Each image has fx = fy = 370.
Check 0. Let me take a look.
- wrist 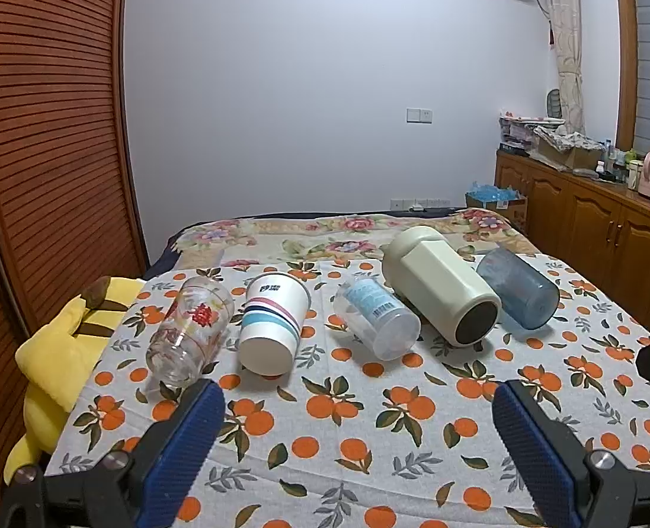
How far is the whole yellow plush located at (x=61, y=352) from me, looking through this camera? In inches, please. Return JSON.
{"answer_in": 17.3}
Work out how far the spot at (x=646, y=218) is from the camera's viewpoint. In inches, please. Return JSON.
{"answer_in": 41.4}
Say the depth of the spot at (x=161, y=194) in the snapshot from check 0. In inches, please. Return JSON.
{"answer_in": 85.8}
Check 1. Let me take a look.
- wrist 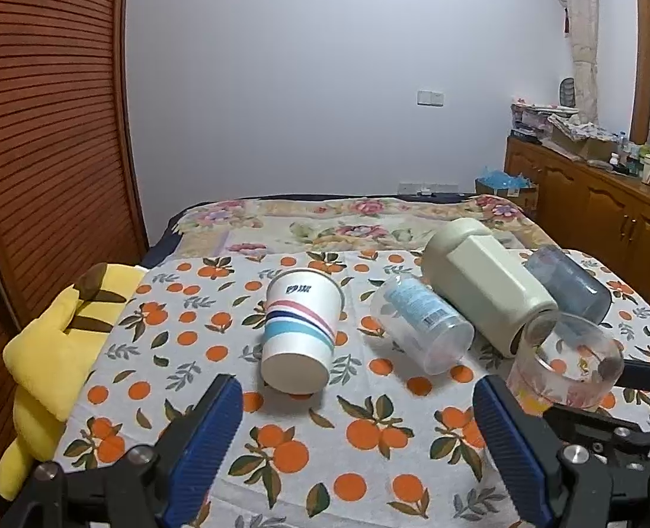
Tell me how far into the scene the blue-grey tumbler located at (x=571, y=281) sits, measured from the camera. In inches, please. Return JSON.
{"answer_in": 12.4}
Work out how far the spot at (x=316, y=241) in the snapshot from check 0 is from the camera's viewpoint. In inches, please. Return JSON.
{"answer_in": 52.9}
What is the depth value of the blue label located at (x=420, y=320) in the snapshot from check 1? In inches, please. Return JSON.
{"answer_in": 10.8}
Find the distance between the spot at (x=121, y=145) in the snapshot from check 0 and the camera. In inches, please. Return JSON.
{"answer_in": 43.8}
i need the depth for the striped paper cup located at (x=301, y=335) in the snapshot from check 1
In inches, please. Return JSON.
{"answer_in": 10.0}
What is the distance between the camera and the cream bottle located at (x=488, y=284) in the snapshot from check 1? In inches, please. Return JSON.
{"answer_in": 11.7}
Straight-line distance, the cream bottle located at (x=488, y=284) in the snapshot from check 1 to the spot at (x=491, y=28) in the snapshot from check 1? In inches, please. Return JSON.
{"answer_in": 91.9}
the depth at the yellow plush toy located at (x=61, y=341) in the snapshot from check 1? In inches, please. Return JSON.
{"answer_in": 16.0}
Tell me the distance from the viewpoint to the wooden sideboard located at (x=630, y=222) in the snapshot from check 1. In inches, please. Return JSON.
{"answer_in": 46.1}
